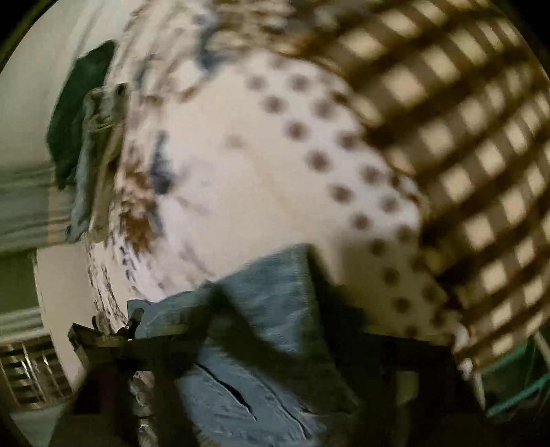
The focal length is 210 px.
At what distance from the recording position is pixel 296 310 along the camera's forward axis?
116mm

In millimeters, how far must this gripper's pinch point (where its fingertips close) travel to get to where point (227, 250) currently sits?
44

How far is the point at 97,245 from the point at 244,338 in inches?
17.56

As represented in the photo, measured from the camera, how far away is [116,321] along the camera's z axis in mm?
387

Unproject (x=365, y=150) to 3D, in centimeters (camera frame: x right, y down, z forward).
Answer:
(4.2, -3.8, 8.5)

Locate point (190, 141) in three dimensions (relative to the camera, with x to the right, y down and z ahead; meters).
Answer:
(-0.063, -0.070, 0.140)

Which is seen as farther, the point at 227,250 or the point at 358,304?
the point at 227,250

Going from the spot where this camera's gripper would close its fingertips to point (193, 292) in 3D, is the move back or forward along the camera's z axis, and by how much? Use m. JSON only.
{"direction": "forward", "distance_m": 0.042}

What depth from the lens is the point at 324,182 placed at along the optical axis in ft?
0.33

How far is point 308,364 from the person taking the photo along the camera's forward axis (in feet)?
0.37

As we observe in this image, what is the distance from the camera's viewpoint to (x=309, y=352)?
11.2cm

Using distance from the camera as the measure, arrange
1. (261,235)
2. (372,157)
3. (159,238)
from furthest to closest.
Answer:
(159,238)
(261,235)
(372,157)

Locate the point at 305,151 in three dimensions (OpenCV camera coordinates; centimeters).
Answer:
(1.6, -4.1, 10.0)

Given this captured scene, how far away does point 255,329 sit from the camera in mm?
134

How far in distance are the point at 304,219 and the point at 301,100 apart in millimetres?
64

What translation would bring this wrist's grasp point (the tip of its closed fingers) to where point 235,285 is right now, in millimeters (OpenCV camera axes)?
(-28, 0, 14)

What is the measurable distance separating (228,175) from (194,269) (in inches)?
3.40

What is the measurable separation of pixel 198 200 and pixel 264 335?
10.6cm

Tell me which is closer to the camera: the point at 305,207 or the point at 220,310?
the point at 305,207

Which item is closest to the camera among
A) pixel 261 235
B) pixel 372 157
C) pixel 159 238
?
pixel 372 157

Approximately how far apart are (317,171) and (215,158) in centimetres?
7.0

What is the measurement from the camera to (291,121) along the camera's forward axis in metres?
0.10

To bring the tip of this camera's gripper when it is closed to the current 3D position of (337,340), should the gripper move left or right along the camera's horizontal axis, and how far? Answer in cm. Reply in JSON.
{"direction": "right", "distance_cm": 3.5}

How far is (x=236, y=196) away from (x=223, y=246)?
0.123ft

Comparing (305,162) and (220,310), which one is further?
(220,310)

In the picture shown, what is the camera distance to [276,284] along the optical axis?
0.405 ft

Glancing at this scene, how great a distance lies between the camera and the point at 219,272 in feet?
0.50
